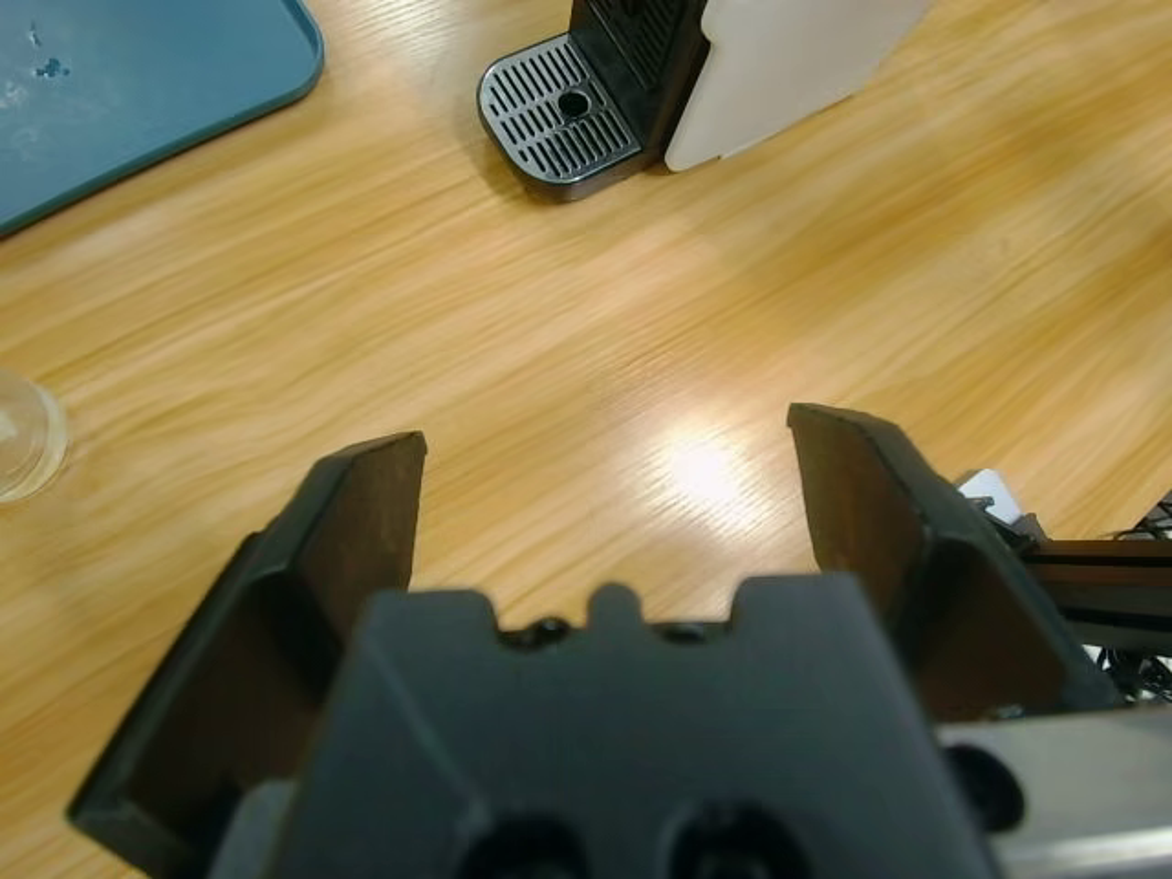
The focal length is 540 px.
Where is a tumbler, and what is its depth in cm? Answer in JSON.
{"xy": [22, 440], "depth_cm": 25.7}
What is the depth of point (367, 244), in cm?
31.1
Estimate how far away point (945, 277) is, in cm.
38.9
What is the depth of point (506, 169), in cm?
33.2
